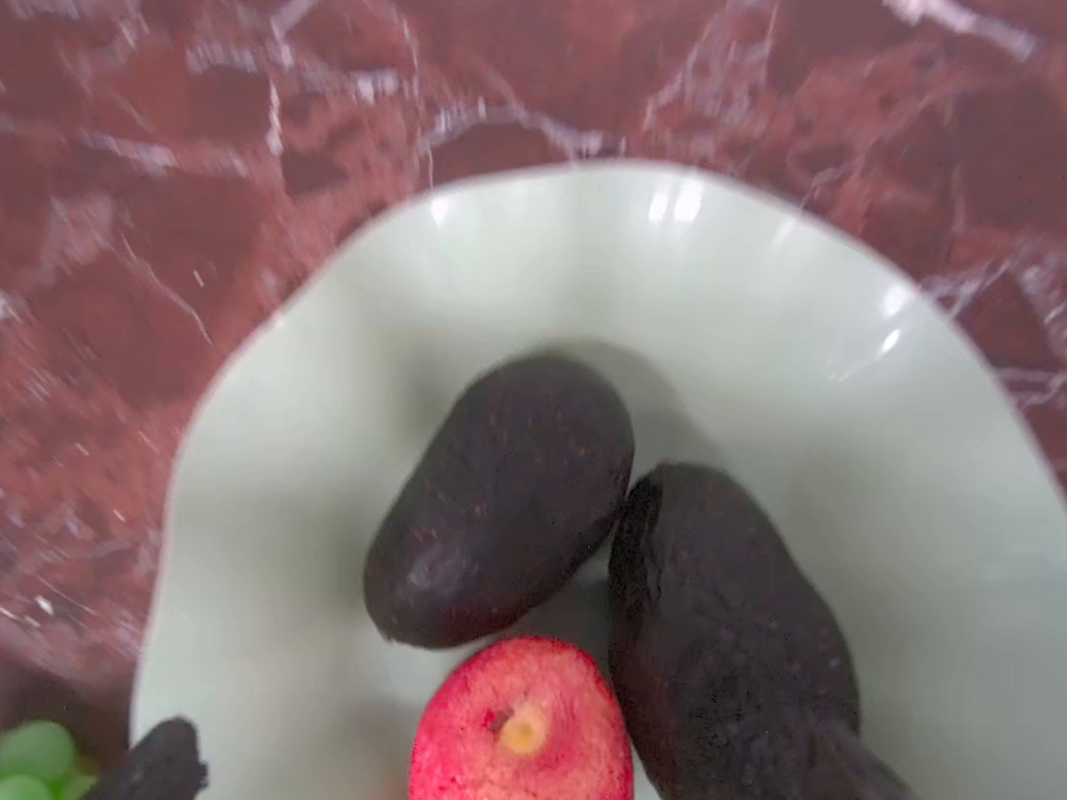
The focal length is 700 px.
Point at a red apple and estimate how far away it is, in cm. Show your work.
Location: (521, 777)
Edge pixels: (409, 777), (634, 777)
Apparent size = 634 - 409 = 225 px
Physical size ≈ 5.4 cm
Depth = focal length × physical size / apparent size = 700 × 5.4 / 225 = 16.8 cm
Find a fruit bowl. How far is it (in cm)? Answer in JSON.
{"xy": [758, 246], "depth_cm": 19.9}
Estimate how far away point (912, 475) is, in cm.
18.8
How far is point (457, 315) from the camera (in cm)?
21.4
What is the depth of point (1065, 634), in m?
0.17
